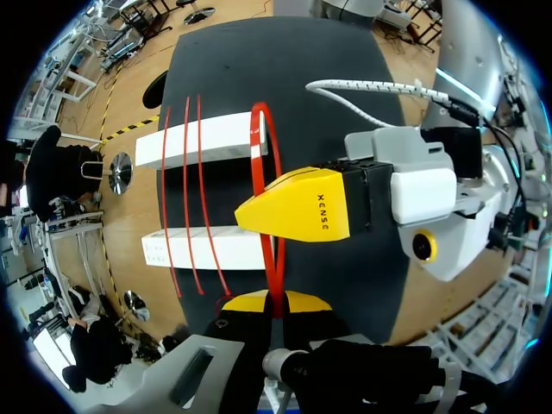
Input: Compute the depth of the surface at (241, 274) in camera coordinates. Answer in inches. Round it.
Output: Looks like 17 inches.
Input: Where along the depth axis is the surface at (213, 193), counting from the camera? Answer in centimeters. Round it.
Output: Estimated at 40 centimeters.
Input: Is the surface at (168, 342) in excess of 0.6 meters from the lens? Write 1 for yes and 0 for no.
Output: 1
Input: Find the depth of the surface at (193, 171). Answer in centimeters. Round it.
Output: That's 40 centimeters.
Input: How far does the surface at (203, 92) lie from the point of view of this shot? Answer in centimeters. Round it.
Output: Estimated at 37 centimeters.
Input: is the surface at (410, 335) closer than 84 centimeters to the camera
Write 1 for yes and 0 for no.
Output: 0
